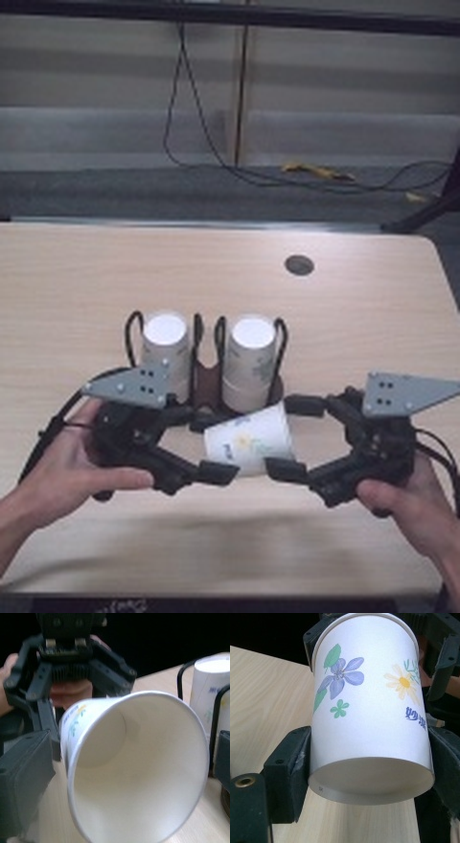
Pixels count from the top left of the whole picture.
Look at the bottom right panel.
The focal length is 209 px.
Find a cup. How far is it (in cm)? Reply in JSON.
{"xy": [368, 709], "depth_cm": 7.2}
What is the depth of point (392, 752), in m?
0.065
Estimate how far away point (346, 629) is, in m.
0.091
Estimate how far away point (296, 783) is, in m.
0.070
